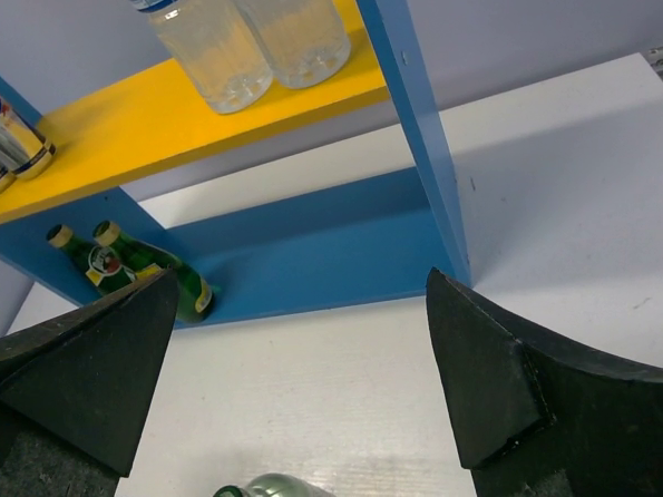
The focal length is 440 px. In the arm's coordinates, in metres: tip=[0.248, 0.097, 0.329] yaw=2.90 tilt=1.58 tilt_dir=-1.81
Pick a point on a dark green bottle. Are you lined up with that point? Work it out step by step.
Dark green bottle: pixel (136, 254)
Going straight down, the gripper lands at: (474, 473)
Error right in the picture ≈ -0.313 m
Error up in the picture ≈ 0.226 m
Picture right, in the arm's axes = (cos(yaw), sin(yaw)) = (cos(2.90), sin(2.90)) = (-0.971, 0.239)
Picture up, in the arm's axes = (-sin(yaw), cos(yaw)) = (-0.239, -0.971)
Move = error right · picture right + error up · picture up = -0.313 · (-0.971, 0.239) + 0.226 · (-0.239, -0.971) = (0.250, -0.294) m
New position = tip + move = (0.248, 0.097) + (0.250, -0.294) = (0.498, -0.197) m
Length of the move = √(0.250² + (-0.294)²) = 0.386 m
Lined up (within 0.02 m)? 0.386 ≥ 0.02, so no
